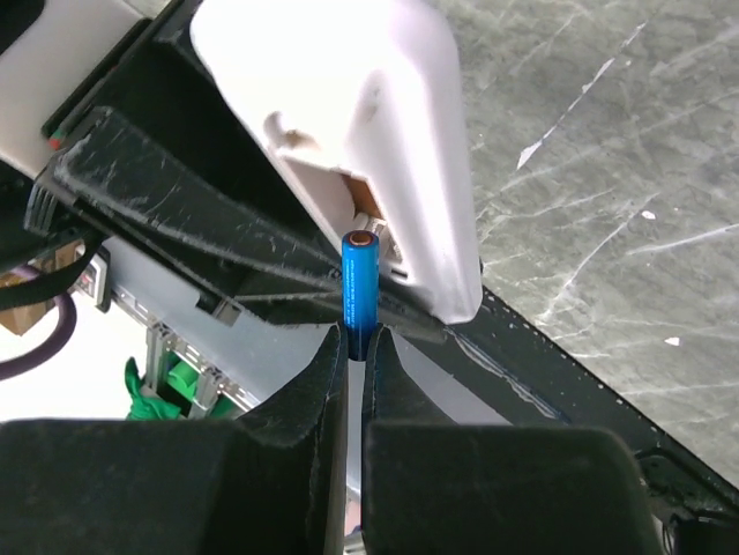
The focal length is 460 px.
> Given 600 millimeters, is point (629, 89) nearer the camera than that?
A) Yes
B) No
A
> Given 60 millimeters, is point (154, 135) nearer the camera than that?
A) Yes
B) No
B
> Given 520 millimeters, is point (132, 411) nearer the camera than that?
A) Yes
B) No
B
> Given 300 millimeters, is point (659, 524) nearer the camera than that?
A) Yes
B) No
B
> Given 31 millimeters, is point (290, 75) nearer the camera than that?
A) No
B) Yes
A
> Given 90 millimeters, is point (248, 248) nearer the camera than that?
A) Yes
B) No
B
